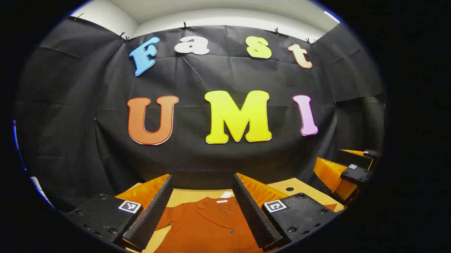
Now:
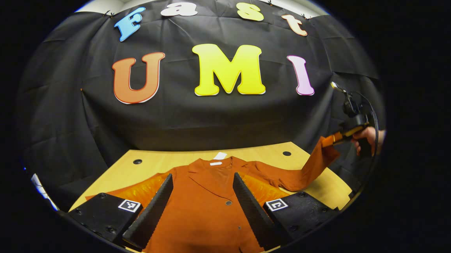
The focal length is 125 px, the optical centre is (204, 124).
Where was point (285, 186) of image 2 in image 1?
hidden
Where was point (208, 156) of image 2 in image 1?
[215, 195]
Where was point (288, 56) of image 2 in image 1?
[293, 97]
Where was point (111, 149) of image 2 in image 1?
[120, 180]
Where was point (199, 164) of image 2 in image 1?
[206, 201]
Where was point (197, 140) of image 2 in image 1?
[205, 182]
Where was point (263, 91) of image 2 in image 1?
[269, 137]
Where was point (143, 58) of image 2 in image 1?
[158, 100]
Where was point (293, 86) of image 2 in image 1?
[297, 128]
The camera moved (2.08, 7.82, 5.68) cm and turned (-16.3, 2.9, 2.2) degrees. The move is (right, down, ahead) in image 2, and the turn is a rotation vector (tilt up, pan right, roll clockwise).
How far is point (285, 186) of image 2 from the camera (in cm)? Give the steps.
In image 1: hidden, so can't triangulate
Depth ≈ 32.3 cm
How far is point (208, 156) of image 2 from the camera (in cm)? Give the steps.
In image 1: (215, 195)
Lens distortion: too large to triangulate
Depth ≈ 61.3 cm
